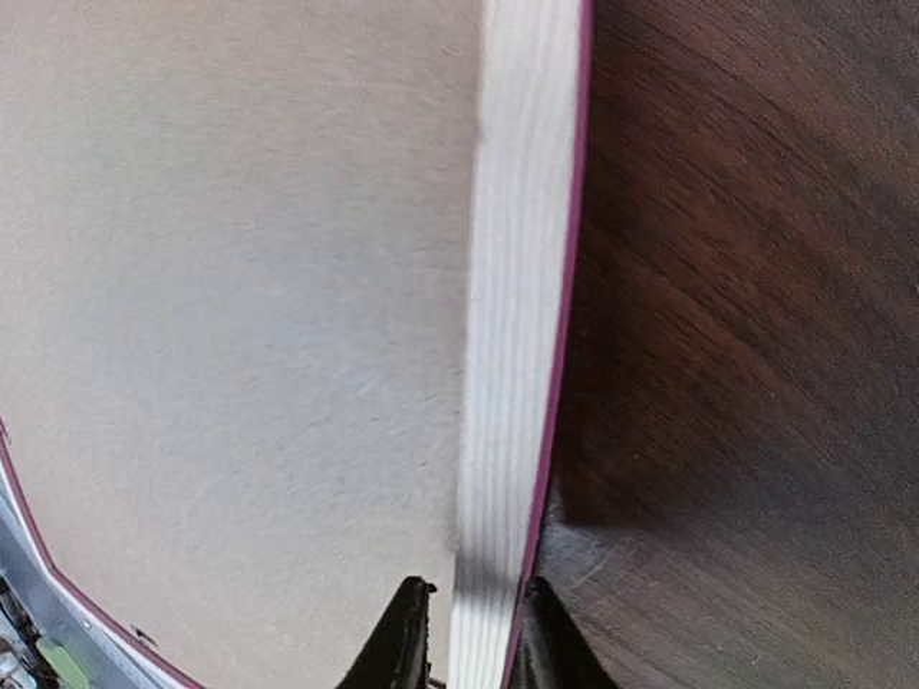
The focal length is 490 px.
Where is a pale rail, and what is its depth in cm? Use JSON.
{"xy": [517, 287], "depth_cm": 8.6}
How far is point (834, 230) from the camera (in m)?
0.071
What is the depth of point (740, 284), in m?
0.080
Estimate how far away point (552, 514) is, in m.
0.105
